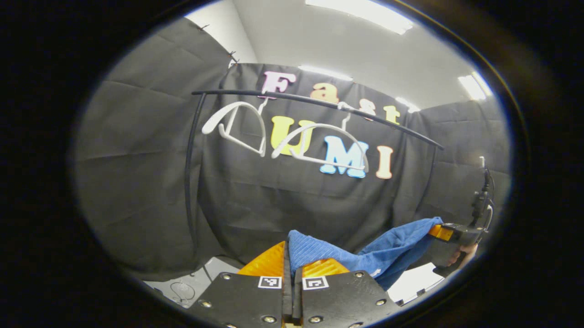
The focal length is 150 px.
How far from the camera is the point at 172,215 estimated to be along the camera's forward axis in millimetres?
679

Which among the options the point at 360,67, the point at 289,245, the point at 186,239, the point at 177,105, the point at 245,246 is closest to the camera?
the point at 289,245

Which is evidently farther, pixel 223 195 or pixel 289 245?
pixel 223 195

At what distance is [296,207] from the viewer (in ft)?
3.297

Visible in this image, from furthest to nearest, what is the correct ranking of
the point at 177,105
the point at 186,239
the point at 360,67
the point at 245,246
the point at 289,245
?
the point at 360,67 → the point at 245,246 → the point at 186,239 → the point at 177,105 → the point at 289,245

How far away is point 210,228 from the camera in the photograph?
975 mm

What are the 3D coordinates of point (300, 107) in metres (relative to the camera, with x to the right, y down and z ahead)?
(0.071, -0.516, 1.050)

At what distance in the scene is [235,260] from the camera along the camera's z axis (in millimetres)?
1039

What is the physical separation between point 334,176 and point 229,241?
1043 millimetres

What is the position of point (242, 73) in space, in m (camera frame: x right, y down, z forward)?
(-0.441, -0.939, 0.996)

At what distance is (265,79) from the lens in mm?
1023

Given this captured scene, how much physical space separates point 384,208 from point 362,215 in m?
0.237

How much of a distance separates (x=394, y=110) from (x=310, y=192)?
4.075 ft

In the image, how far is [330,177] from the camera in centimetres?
103.1

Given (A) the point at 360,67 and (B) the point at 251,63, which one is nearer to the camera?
(B) the point at 251,63

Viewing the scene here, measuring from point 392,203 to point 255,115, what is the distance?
140.2 centimetres

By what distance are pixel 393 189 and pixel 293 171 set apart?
3.063ft

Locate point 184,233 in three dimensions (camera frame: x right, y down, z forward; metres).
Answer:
(-0.799, 0.571, 0.748)

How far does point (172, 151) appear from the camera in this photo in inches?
26.75

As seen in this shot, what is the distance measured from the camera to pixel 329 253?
0.093 meters

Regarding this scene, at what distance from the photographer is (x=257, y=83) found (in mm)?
1021

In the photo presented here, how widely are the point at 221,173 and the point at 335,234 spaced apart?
1038mm

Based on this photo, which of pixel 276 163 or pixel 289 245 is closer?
pixel 289 245
